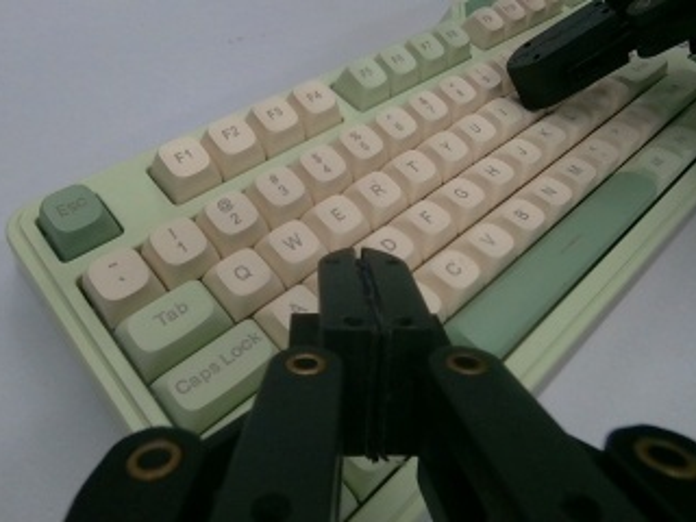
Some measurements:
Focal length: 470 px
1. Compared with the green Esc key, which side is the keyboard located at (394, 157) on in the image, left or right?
right
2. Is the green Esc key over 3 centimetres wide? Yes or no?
no
